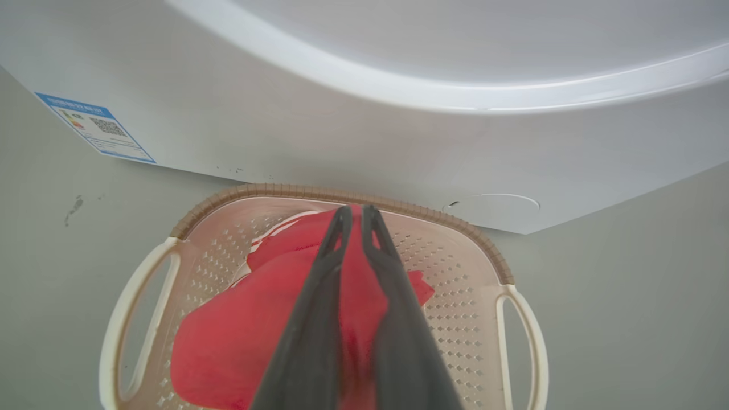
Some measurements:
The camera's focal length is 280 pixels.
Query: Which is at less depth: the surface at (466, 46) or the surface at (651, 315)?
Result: the surface at (466, 46)
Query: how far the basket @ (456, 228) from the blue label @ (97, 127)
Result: 39.2 centimeters
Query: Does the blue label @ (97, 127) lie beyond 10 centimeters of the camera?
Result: yes
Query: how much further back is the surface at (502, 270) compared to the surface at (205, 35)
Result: 8.8 centimeters
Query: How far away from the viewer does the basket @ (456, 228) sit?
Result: 27.5 centimeters
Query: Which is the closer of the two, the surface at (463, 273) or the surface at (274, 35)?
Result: the surface at (274, 35)
